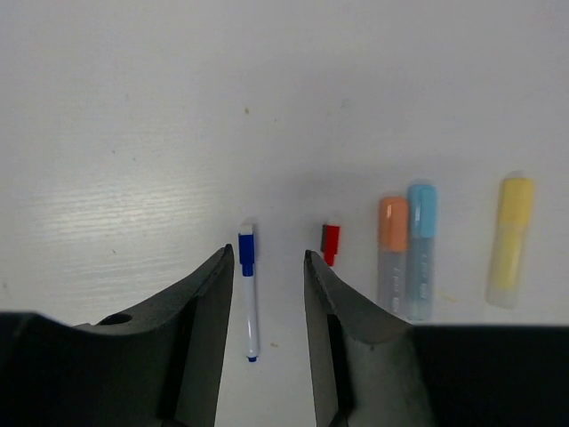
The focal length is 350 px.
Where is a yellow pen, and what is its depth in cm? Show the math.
Position in the image: (511, 243)
Endpoints: (497, 305), (519, 176)
Size in the image = √((519 − 497)² + (305 − 176)²) = 131 px
Real size ≈ 12.0 cm
Depth = focal length × real size / size in the image = 350 × 12.0 / 131 = 32.1 cm
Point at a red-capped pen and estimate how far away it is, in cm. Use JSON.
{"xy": [329, 243], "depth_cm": 28.5}
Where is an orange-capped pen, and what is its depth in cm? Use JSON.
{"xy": [391, 253], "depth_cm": 29.5}
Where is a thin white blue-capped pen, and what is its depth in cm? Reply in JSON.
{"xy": [247, 298], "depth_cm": 28.6}
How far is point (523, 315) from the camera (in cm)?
33.1
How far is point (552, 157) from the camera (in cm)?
33.0
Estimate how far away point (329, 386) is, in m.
0.073
